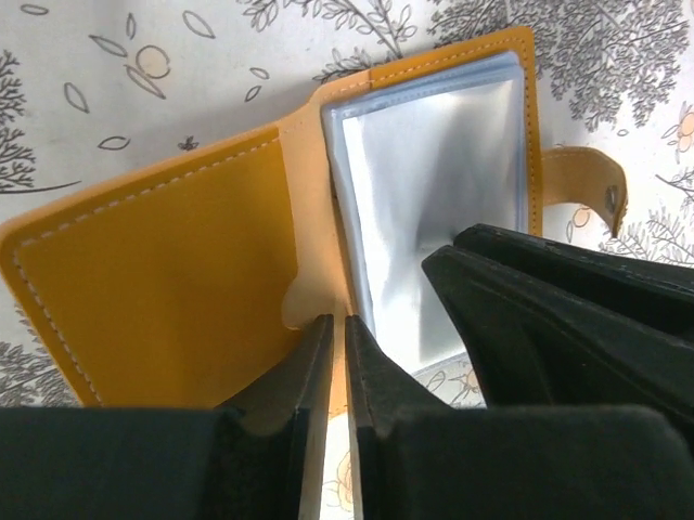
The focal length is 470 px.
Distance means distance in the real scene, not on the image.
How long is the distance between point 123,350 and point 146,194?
35 millimetres

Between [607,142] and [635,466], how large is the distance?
18.2 centimetres

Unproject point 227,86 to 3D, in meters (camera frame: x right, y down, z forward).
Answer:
(-0.031, -0.044, 0.119)

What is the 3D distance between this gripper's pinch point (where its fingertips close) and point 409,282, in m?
0.03

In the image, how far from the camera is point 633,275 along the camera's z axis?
0.12 meters

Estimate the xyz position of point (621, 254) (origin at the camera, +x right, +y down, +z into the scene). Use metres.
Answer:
(0.122, -0.003, 0.206)

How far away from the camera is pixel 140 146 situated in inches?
4.51

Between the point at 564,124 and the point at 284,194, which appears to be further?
the point at 564,124

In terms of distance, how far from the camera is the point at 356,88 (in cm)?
12.8

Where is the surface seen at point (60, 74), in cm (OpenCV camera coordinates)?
(-6.4, -4.2, 10.4)

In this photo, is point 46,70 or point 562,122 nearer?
point 46,70

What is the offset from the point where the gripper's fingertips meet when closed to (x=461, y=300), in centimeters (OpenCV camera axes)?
(3.5, -0.9, -1.4)

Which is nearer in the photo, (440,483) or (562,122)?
(440,483)

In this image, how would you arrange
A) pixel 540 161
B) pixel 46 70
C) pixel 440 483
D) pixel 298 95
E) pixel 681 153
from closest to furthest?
pixel 440 483, pixel 46 70, pixel 298 95, pixel 540 161, pixel 681 153

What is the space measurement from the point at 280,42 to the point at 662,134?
166 mm

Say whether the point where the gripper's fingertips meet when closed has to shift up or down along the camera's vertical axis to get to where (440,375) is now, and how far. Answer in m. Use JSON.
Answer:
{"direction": "down", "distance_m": 0.025}

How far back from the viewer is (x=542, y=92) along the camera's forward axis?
161mm

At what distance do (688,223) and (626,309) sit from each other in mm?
135

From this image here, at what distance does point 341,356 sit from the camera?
0.10m

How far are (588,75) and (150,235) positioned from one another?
6.23 inches

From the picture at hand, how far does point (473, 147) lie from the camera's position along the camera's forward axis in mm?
144

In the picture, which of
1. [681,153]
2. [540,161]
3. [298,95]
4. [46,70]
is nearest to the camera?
[46,70]

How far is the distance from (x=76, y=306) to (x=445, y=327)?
0.12 m

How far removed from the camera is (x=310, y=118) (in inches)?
4.77

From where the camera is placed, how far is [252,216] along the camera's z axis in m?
0.11

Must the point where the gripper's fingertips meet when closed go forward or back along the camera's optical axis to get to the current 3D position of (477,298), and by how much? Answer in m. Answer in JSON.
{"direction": "back", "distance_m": 0.020}

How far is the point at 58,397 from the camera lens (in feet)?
0.41
